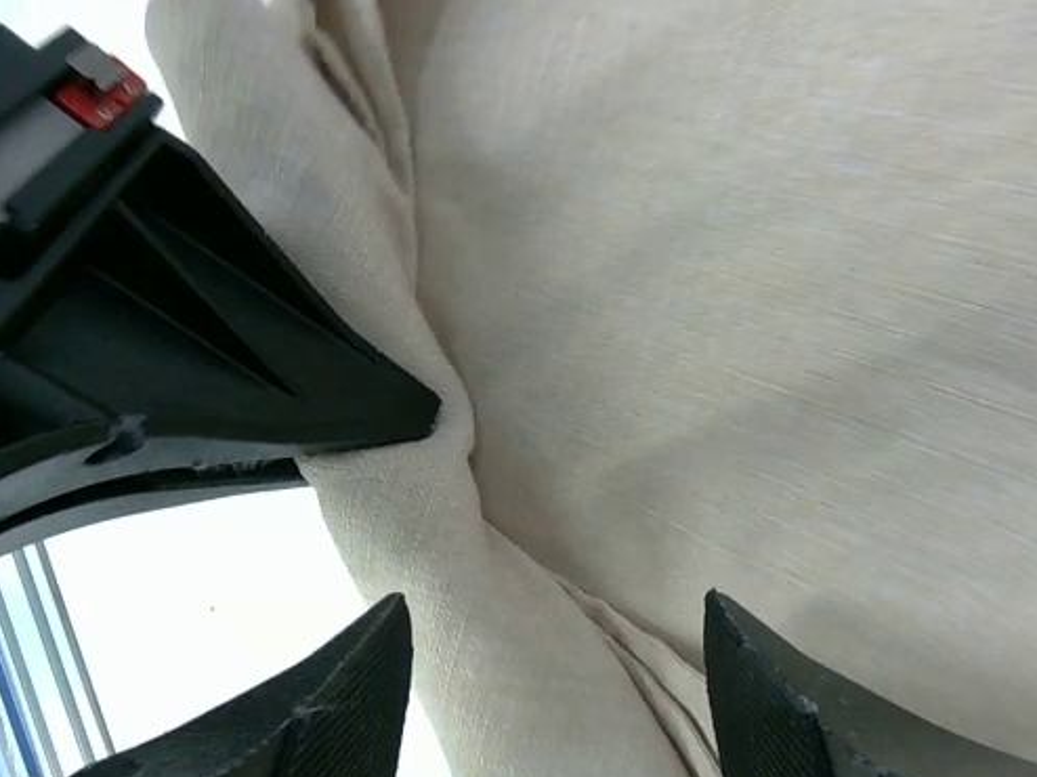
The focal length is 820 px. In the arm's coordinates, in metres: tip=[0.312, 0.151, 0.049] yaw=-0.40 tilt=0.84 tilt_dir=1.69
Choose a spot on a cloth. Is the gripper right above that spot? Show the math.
Cloth: at (823, 309)
Spot straight below the gripper: (650, 565)
Offset right in the picture ≈ 0.037 m
Offset up in the picture ≈ 0.055 m
Picture right, in the arm's axes = (cos(yaw), sin(yaw)) = (cos(-0.40), sin(-0.40)) = (0.921, -0.389)
Picture up, in the arm's axes = (-sin(yaw), cos(yaw)) = (0.389, 0.921)
Move = offset right * picture right + offset up * picture up = 0.037 * (0.921, -0.389) + 0.055 * (0.389, 0.921) = (0.055, 0.036) m
Goal = tip + move = (0.312, 0.151) + (0.055, 0.036) = (0.367, 0.187) m
Length of the move = sqrt(0.055^2 + 0.036^2) = 0.066 m
Lined up (within 0.02 m)? 0.066 >= 0.02, so no
